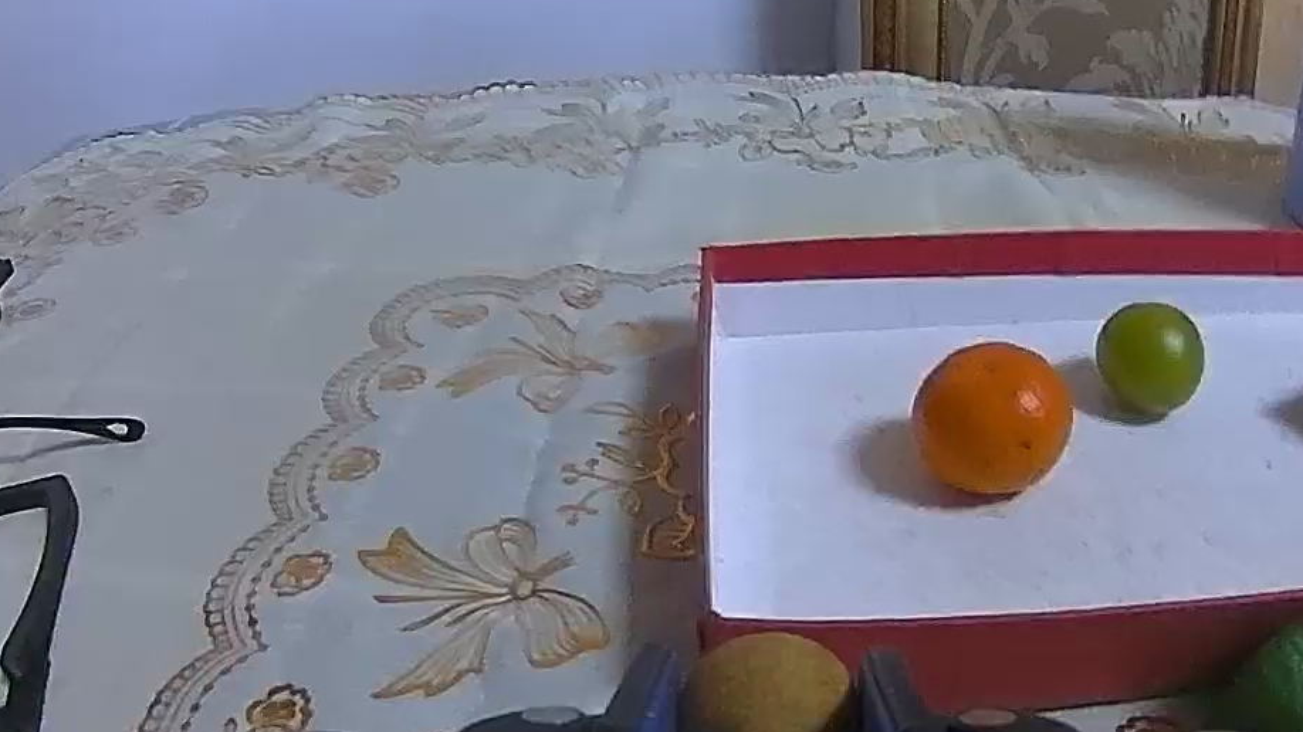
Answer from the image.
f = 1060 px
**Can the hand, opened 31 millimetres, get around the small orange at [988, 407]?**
Nope

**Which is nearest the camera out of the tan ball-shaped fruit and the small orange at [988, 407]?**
The tan ball-shaped fruit

